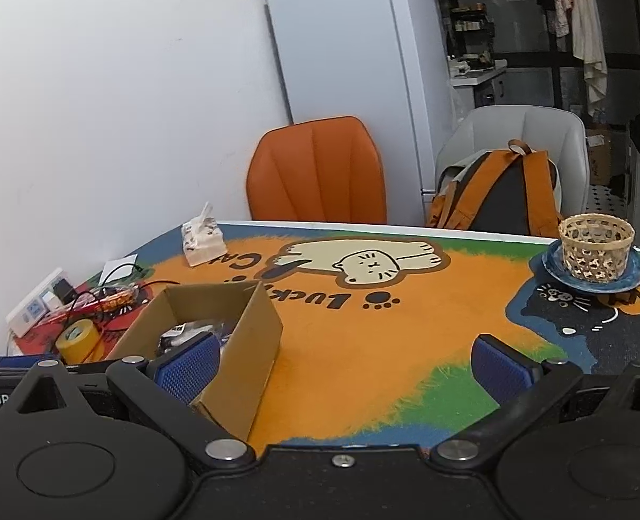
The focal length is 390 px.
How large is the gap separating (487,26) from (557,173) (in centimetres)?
244.0

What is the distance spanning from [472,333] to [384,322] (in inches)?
4.62

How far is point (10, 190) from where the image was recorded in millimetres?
696

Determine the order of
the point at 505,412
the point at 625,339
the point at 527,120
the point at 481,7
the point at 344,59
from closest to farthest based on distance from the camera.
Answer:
the point at 505,412 → the point at 625,339 → the point at 527,120 → the point at 344,59 → the point at 481,7

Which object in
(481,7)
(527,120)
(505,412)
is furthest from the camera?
(481,7)

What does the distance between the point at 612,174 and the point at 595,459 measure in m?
3.099

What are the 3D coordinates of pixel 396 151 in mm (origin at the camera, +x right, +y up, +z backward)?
(261, 372, -1307)

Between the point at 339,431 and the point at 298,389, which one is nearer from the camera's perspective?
the point at 339,431

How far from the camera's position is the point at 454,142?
3.488ft

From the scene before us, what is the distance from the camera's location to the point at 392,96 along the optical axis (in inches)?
47.90

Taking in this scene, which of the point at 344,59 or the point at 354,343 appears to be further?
the point at 344,59

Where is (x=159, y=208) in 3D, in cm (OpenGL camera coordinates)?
(-46.3, 14.3, -106.7)

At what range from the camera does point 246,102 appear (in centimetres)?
128.6

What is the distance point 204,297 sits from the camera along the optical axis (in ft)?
1.658

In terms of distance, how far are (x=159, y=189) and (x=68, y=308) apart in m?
0.506

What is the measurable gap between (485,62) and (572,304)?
9.053 ft

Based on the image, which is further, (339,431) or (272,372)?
(272,372)

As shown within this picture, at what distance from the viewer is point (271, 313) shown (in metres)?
0.480

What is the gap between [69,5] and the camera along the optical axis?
2.312ft

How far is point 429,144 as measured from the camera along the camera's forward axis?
1244 mm

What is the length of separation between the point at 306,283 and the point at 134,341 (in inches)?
11.98

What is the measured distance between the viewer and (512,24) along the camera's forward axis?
2.505m

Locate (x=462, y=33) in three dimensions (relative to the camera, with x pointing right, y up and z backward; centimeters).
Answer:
(112.7, 182.0, -266.3)
